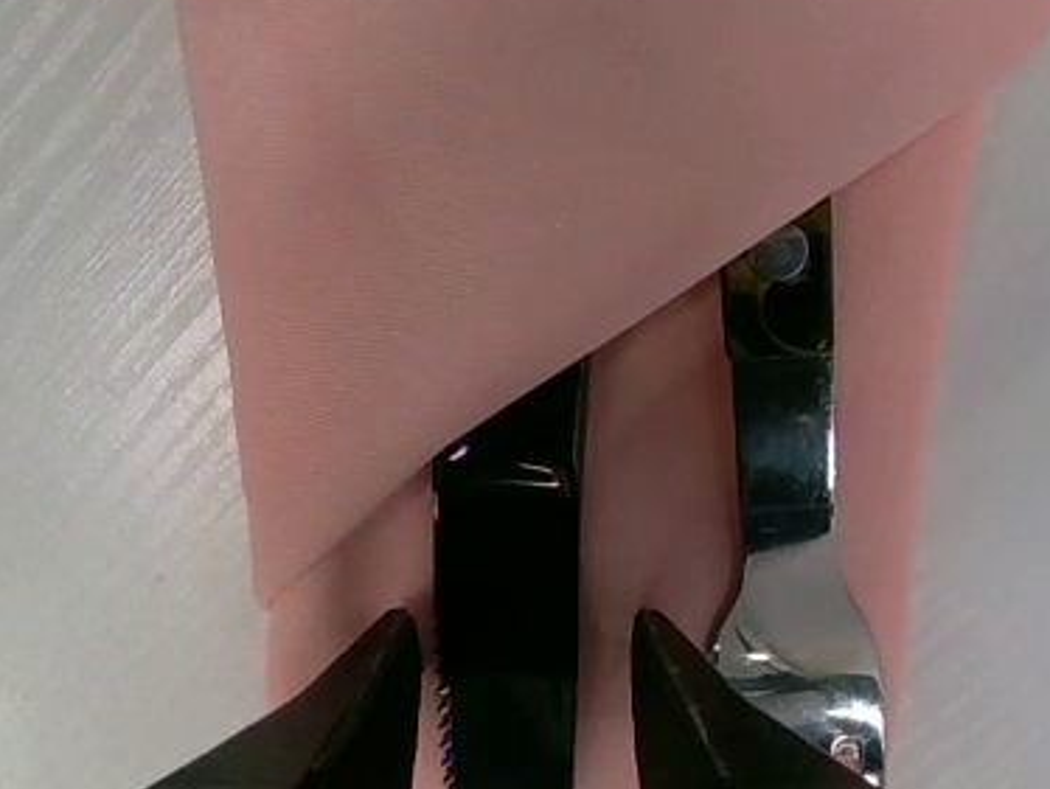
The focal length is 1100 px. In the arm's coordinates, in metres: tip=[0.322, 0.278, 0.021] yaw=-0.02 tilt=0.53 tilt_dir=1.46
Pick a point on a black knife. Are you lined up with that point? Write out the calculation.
Black knife: pixel (512, 751)
Where the gripper would land: (516, 628)
Offset right in the image ≈ -0.001 m
Offset up in the image ≈ -0.014 m
Image right, in the arm's axes = (cos(yaw), sin(yaw)) = (cos(-0.02), sin(-0.02)) = (1.000, -0.020)
Image up, in the arm's axes = (-sin(yaw), cos(yaw)) = (0.020, 1.000)
Move = offset right · image right + offset up · image up = -0.001 · (1.000, -0.020) + (-0.014) · (0.020, 1.000) = (-0.001, -0.014) m
New position = tip + move = (0.322, 0.278) + (-0.001, -0.014) = (0.321, 0.264) m
Distance to move = √((-0.001)² + (-0.014)²) = 0.014 m
Lined up (within 0.02 m)? 0.014 < 0.02, so yes
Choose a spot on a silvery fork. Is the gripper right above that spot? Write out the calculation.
Silvery fork: pixel (793, 624)
Where the gripper would land: (516, 628)
Offset right in the image ≈ 0.038 m
Offset up in the image ≈ 0.001 m
Image right, in the arm's axes = (cos(yaw), sin(yaw)) = (cos(-0.02), sin(-0.02)) = (1.000, -0.020)
Image up, in the arm's axes = (-sin(yaw), cos(yaw)) = (0.020, 1.000)
Move = offset right · image right + offset up · image up = 0.038 · (1.000, -0.020) + 0.001 · (0.020, 1.000) = (0.038, 0.000) m
New position = tip + move = (0.322, 0.278) + (0.038, 0.000) = (0.360, 0.278) m
Distance to move = √(0.038² + 0.000²) = 0.038 m
Lined up (within 0.02 m)? 0.038 ≥ 0.02, so no
